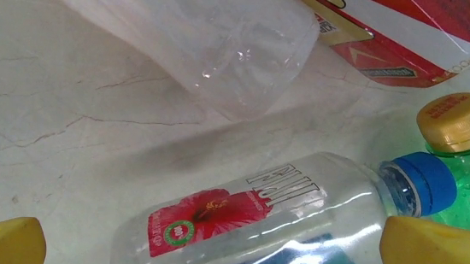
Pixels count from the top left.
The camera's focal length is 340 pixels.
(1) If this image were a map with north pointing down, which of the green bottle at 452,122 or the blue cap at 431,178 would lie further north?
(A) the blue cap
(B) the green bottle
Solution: A
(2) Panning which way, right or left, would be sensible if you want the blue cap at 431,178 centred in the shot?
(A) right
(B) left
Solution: A
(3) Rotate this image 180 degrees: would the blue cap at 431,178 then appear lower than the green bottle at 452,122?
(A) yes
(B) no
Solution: B
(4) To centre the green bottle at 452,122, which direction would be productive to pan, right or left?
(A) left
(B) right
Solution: B
